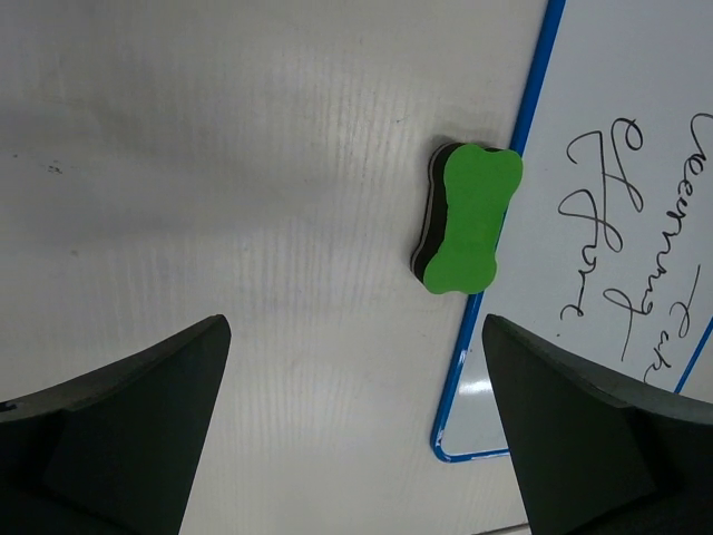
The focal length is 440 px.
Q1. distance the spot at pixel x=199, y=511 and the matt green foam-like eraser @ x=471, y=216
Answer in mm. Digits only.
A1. 222

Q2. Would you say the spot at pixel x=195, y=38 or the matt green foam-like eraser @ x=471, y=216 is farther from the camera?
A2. matt green foam-like eraser @ x=471, y=216

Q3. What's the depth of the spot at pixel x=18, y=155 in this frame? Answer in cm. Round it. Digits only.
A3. 16

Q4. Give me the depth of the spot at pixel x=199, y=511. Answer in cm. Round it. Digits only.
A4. 25

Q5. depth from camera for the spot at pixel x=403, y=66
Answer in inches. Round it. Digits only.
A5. 7

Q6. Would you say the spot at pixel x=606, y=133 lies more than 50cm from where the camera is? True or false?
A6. False.

